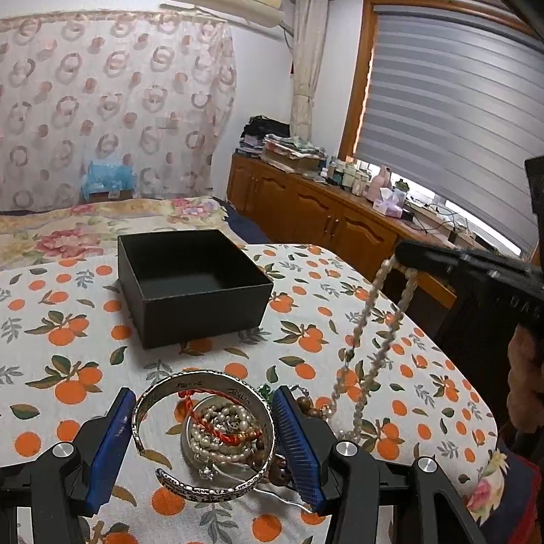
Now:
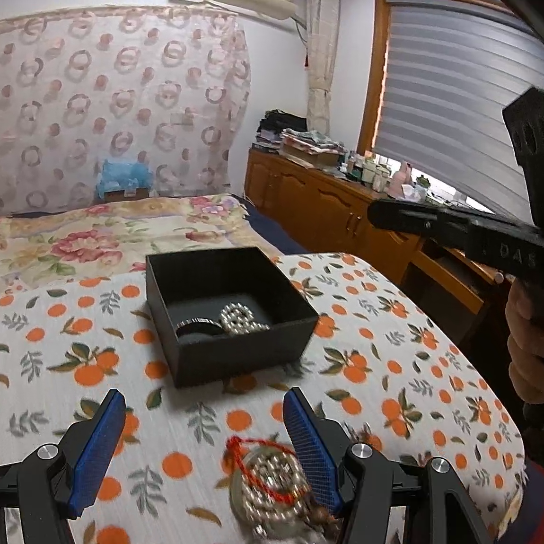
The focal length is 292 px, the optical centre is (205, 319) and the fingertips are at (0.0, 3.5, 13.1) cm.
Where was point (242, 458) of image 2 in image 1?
[194, 407]
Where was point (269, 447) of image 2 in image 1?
[220, 397]
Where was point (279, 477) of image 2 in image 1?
[227, 423]
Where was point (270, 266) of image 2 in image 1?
[234, 248]
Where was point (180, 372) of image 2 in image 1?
[141, 329]
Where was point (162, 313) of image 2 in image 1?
[131, 282]
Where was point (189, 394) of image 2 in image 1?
[149, 353]
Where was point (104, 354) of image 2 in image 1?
[76, 319]
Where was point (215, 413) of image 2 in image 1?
[172, 370]
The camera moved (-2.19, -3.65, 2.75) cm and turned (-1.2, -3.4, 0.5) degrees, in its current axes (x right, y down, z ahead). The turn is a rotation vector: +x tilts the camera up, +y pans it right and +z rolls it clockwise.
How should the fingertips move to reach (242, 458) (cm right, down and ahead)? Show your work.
In image 1: (194, 407)
Lens distortion: too large to triangulate
Estimated depth ≈ 19.3 cm
Right of the camera ≈ 2.7 cm
Down from the camera ≈ 10.1 cm
From the fingertips = (right, down, depth) - fingertips = (2.7, 10.1, 19.3) - (0.0, 3.5, 13.1) = (2.7, 6.6, 6.2) cm
If I closed now, would that point be between the fingertips? no
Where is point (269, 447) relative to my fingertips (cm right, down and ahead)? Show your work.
In image 1: (220, 397)
Lens distortion: too large to triangulate
Estimated depth ≈ 19.7 cm
Right of the camera ≈ 4.7 cm
Down from the camera ≈ 9.4 cm
From the fingertips = (right, down, depth) - fingertips = (4.7, 9.4, 19.7) - (0.0, 3.5, 13.1) = (4.7, 5.9, 6.6) cm
If I closed now, would that point be between the fingertips? no
